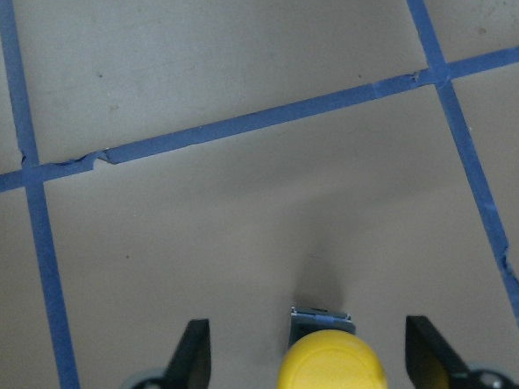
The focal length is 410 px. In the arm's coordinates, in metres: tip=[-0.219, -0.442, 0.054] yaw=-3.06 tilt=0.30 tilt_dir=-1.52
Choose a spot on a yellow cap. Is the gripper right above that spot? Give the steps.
Yellow cap: pixel (330, 364)
Spot straight below the gripper: (306, 338)
Error right in the image ≈ 0.007 m
Error up in the image ≈ -0.008 m
Image right, in the arm's axes = (cos(yaw), sin(yaw)) = (cos(-3.06), sin(-3.06)) = (-0.997, -0.082)
Image up, in the arm's axes = (-sin(yaw), cos(yaw)) = (0.082, -0.997)
Move = error right * image right + error up * image up = 0.007 * (-0.997, -0.082) + (-0.008) * (0.082, -0.997) = (-0.008, 0.007) m
New position = tip + move = (-0.219, -0.442) + (-0.008, 0.007) = (-0.227, -0.435) m
Distance to move = sqrt((-0.008)^2 + 0.007^2) = 0.011 m
Lined up (within 0.02 m)? 0.011 < 0.02, so yes
